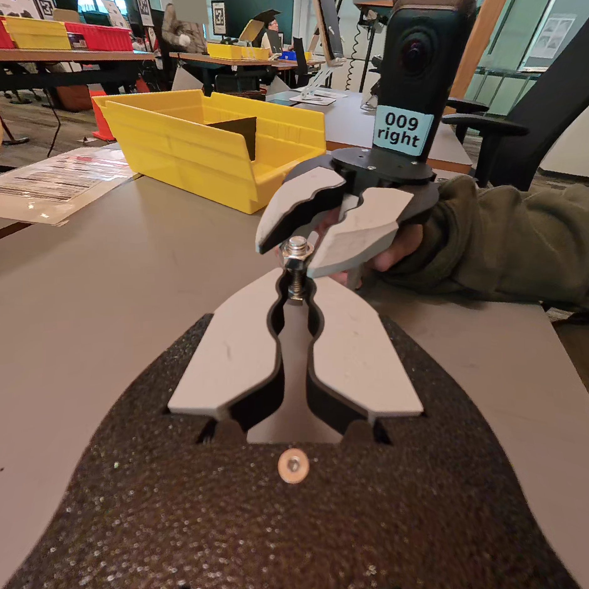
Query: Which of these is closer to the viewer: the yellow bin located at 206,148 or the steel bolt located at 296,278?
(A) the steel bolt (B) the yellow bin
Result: A
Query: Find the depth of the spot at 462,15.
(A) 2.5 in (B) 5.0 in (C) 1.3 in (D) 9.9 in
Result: B
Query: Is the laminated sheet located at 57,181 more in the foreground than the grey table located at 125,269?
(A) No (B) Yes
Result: A
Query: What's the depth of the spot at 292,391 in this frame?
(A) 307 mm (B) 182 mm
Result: B
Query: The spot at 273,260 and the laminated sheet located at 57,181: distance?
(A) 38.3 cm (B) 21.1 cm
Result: A
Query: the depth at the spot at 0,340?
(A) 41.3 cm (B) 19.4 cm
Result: B
